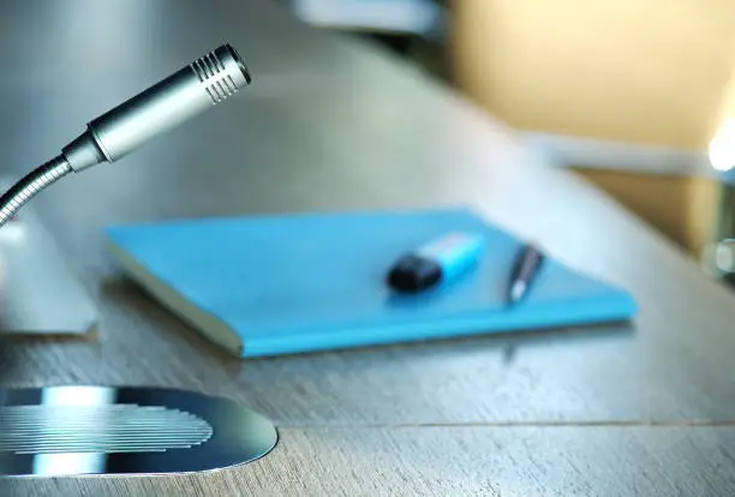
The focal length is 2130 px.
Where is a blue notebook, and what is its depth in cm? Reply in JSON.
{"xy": [344, 281], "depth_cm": 126.6}
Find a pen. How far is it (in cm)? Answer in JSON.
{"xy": [524, 273], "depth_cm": 129.7}
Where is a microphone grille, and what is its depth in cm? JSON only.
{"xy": [220, 73], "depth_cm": 96.5}
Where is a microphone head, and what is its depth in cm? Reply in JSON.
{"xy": [160, 108], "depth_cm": 98.7}
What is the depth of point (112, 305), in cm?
123.4
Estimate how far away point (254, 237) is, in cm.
133.5
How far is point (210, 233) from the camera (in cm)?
133.0
